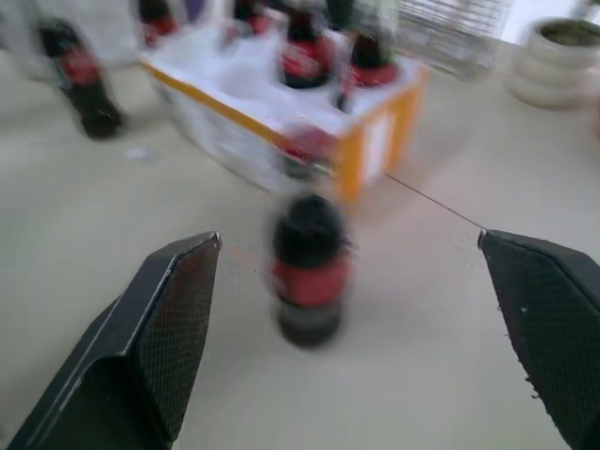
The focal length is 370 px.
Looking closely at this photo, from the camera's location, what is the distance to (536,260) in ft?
0.252

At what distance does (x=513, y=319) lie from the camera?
0.279 feet

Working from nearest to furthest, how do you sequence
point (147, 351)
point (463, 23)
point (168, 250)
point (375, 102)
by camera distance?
point (147, 351), point (168, 250), point (375, 102), point (463, 23)

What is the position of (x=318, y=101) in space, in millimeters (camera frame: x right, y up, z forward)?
(17, 111, 334)

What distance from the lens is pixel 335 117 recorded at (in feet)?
1.034

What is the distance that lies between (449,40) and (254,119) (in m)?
0.375

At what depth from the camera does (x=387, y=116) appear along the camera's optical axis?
1.153 feet

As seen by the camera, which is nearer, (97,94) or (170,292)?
(170,292)

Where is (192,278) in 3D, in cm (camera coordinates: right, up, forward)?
(-2.3, -1.2, 8.0)

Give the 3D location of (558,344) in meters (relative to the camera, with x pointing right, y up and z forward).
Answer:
(0.049, -0.023, 0.070)

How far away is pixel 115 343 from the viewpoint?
0.185 ft

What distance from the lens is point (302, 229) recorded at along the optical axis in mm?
199

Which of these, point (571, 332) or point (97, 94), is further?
point (97, 94)

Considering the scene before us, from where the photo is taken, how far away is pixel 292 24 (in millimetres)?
336

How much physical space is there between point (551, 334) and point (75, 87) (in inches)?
19.07

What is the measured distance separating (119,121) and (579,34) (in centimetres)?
58.4

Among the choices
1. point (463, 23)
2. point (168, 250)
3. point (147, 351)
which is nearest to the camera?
point (147, 351)

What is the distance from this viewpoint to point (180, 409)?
71 millimetres

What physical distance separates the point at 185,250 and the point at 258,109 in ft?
0.857

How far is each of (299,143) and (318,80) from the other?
8.6cm

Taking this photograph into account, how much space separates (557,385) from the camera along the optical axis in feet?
0.230

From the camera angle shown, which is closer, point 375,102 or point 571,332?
point 571,332

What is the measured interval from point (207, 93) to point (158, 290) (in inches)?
12.16
